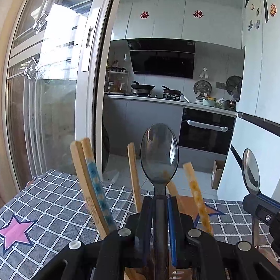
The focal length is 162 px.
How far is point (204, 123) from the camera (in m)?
1.720
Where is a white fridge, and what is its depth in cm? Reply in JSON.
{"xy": [263, 112], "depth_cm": 64.3}
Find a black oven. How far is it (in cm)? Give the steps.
Pixel: (207, 136)
Opposite edges: (202, 150), (210, 111)
Size in the image = √((210 - 202)² + (150 - 111)²) = 40 px
Real size ≈ 45.5 cm
Depth = focal length · real size / size in the image = 162 · 45.5 / 40 = 184.3 cm
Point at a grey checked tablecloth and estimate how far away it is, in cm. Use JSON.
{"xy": [54, 212], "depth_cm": 31.5}
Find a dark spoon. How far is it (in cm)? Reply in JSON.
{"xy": [159, 157], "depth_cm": 13.0}
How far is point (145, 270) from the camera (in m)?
0.117
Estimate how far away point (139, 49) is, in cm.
182.2
